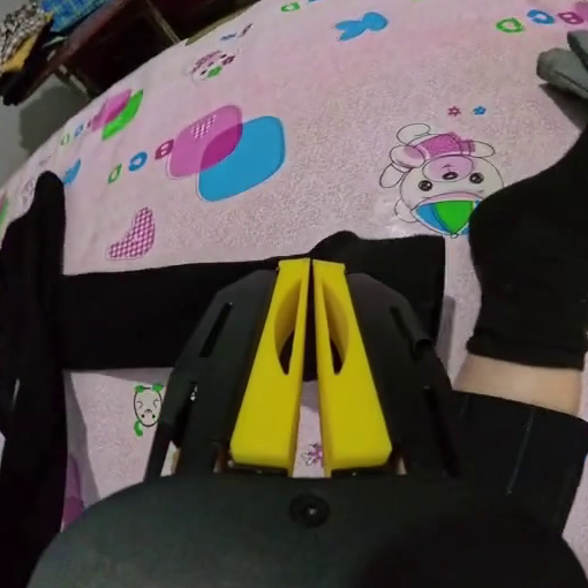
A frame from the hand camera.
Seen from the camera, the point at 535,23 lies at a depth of 26 cm.
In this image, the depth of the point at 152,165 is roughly 44 cm.
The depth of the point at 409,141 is 28 cm.
